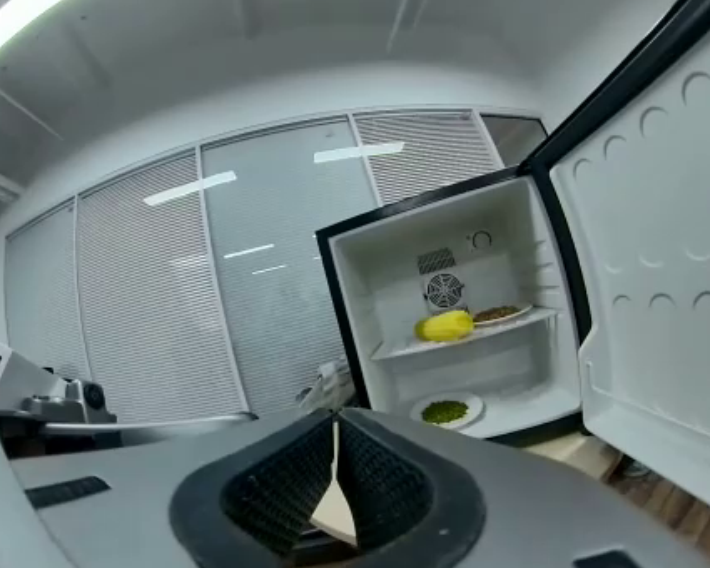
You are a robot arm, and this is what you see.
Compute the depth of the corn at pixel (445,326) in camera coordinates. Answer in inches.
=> about 16.8 inches
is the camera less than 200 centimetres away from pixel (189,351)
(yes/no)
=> yes
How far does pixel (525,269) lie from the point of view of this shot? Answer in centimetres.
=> about 48.4 centimetres
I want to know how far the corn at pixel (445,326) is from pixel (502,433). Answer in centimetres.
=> about 21.5 centimetres
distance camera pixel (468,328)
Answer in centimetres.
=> about 40.1 centimetres
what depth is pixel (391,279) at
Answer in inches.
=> about 25.0 inches
